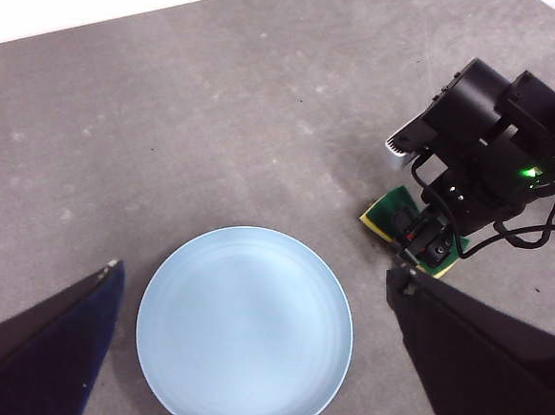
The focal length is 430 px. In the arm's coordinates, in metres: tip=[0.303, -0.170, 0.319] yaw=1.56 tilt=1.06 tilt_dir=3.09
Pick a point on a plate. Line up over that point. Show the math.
Plate: pixel (245, 319)
Spot straight below the gripper: below the picture
Error right in the picture ≈ 0.009 m
Error up in the picture ≈ 0.112 m
Picture right, in the arm's axes = (cos(yaw), sin(yaw)) = (cos(1.56), sin(1.56)) = (0.011, 1.000)
Picture up, in the arm's axes = (-sin(yaw), cos(yaw)) = (-1.000, 0.011)
Move = error right · picture right + error up · picture up = 0.009 · (0.011, 1.000) + 0.112 · (-1.000, 0.011) = (-0.112, 0.010) m
Goal = tip + move = (0.303, -0.170) + (-0.112, 0.010) = (0.191, -0.160) m
Distance to move = √((-0.112)² + 0.010²) = 0.112 m
Lined up before the move (within 0.02 m)? 0.112 ≥ 0.02, so no
